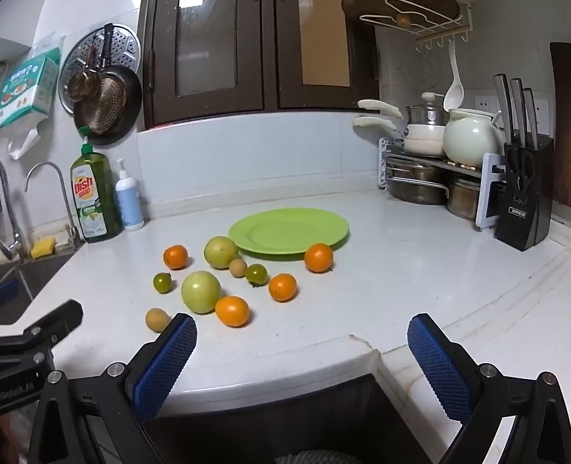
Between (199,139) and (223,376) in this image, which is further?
(199,139)

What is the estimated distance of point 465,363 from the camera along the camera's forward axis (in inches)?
2.45

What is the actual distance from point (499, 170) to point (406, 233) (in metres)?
0.262

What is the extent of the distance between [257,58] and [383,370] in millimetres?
807

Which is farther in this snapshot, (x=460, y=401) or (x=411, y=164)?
(x=411, y=164)

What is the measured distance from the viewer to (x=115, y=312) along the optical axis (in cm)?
28.1

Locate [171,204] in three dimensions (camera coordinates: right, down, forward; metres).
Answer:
(-0.318, -0.078, 0.662)

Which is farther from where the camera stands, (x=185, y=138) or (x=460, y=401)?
(x=185, y=138)

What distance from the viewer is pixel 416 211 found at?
1.876ft

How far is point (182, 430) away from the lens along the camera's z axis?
202 mm

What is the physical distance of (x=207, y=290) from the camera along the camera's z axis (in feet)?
0.899

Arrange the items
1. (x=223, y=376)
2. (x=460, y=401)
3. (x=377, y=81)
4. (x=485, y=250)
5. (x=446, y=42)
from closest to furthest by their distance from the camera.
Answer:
(x=460, y=401)
(x=223, y=376)
(x=485, y=250)
(x=446, y=42)
(x=377, y=81)

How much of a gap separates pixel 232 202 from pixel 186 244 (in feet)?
0.820

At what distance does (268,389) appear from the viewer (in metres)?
0.195

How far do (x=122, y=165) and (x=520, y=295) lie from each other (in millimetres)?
839

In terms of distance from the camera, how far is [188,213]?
2.232ft

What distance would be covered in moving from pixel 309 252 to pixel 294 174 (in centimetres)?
43.0

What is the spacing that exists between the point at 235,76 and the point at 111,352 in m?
0.746

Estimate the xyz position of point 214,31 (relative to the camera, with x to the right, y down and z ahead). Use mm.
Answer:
(-231, -614, 590)

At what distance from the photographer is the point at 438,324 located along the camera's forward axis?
0.227 m

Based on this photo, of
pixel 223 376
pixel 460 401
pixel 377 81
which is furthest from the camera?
pixel 377 81

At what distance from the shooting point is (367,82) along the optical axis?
0.737 metres

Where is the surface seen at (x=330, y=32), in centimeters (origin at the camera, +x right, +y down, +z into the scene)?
(13.8, -67.0, 66.0)
